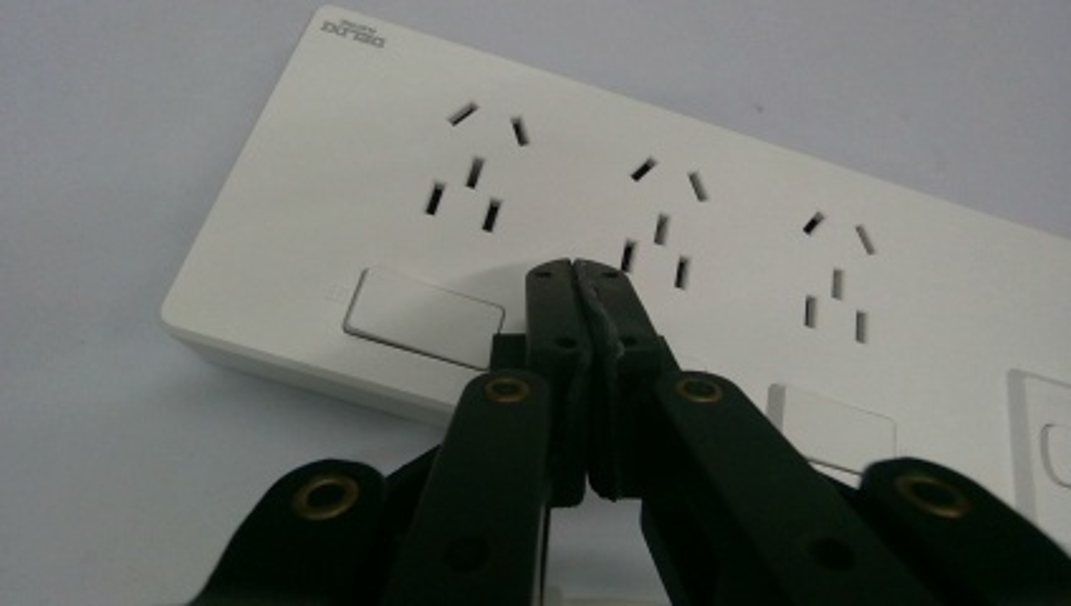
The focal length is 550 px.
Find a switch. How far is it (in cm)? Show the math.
Position in the image: (407, 314)
Edge pixels: (414, 349), (435, 286)
Size in the image = √((435 − 414)² + (349 − 286)²) = 66 px
Actual size ≈ 1.3 cm
Depth = focal length × actual size ÷ size in the image = 550 × 1.3 ÷ 66 = 10.8 cm
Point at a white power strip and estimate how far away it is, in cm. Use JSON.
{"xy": [440, 170], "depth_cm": 12.2}
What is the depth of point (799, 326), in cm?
12.3
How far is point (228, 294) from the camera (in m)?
0.106
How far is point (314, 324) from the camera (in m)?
0.106
